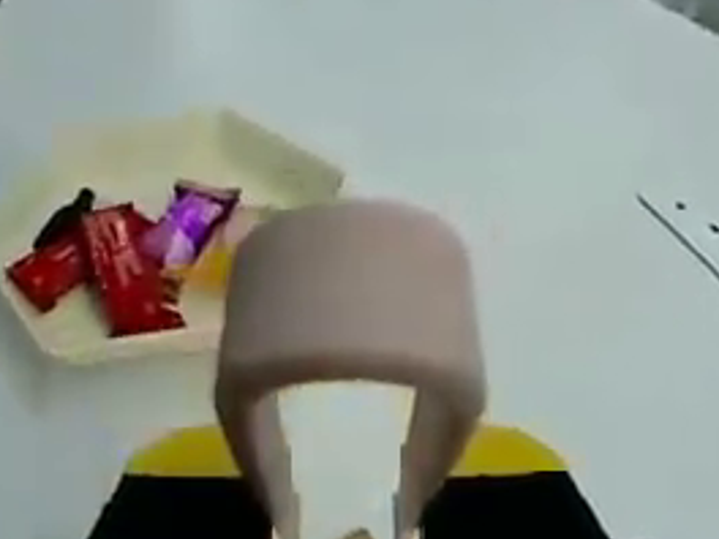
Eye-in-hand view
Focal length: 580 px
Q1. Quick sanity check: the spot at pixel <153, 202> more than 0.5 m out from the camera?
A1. nope

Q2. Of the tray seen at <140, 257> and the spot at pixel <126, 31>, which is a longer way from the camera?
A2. spot at pixel <126, 31>

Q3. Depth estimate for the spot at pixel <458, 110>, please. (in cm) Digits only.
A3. 49.2

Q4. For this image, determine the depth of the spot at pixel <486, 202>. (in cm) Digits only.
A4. 38.6

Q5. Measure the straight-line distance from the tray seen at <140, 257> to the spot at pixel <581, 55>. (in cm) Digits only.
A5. 59.4

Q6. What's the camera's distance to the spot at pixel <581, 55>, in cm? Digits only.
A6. 64.4

